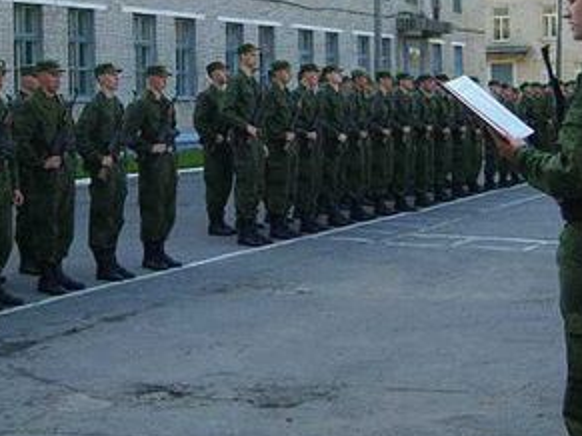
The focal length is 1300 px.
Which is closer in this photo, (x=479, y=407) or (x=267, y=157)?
(x=479, y=407)

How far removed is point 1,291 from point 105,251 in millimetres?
1629

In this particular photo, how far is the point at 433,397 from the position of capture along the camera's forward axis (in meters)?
7.23

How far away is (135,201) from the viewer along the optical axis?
20.0m

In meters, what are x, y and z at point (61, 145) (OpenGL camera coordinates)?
(-2.04, 0.64, -11.38)

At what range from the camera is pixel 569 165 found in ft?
14.8

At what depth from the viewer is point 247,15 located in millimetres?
36609

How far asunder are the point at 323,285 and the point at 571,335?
6911 millimetres

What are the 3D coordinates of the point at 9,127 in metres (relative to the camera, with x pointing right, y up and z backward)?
(-2.35, 0.76, -10.70)

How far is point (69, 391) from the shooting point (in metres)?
7.45

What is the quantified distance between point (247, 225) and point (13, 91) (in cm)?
1383

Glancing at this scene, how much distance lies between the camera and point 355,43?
43501 millimetres

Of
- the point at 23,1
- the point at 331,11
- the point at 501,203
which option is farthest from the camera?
the point at 331,11

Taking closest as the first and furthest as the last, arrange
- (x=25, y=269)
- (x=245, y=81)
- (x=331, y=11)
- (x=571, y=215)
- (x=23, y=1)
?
(x=571, y=215), (x=25, y=269), (x=245, y=81), (x=23, y=1), (x=331, y=11)

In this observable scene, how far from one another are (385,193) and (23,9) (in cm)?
1253

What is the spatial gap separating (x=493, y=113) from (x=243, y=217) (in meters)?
10.0

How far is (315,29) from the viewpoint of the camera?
133 feet

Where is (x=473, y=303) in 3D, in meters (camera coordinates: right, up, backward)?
(1.45, -0.67, -10.48)

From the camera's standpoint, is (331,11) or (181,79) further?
(331,11)

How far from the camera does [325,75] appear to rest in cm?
1697

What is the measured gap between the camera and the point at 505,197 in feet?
71.1

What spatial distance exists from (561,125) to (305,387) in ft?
10.5

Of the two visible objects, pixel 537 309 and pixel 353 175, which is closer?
pixel 537 309
